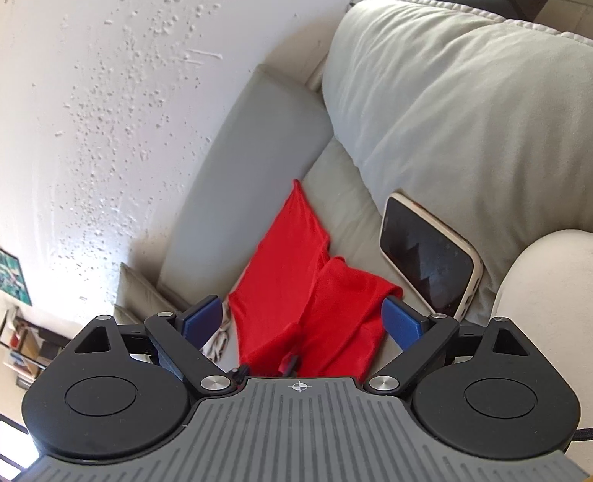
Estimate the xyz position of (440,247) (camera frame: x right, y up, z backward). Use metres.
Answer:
(0.133, -0.006, -0.240)

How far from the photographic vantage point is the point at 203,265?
0.942m

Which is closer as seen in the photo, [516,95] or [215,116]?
[516,95]

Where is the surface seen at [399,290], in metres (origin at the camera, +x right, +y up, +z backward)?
(0.111, -0.054, -0.292)

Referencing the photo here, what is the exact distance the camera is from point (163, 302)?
1026 mm

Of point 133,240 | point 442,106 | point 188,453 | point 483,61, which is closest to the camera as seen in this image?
point 188,453

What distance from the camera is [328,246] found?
1.564ft

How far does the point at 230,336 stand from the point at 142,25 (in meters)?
0.920

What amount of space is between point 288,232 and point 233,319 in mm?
321

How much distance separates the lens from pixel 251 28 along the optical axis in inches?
23.50

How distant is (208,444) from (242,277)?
0.781 metres

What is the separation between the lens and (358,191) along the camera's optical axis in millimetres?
477

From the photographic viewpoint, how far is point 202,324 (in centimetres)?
10.9

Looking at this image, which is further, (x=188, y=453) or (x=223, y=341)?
(x=223, y=341)

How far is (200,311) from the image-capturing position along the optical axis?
11.0 cm

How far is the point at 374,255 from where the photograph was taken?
371mm

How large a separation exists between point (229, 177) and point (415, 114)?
574 millimetres

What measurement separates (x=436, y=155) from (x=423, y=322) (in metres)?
0.201

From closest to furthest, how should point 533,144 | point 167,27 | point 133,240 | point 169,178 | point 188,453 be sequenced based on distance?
point 188,453
point 533,144
point 167,27
point 169,178
point 133,240

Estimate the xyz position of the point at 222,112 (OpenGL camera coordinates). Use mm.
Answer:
(-217, 373, -754)

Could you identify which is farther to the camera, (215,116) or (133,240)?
(133,240)

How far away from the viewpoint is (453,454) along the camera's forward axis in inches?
1.34

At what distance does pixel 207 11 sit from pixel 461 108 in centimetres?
71.1
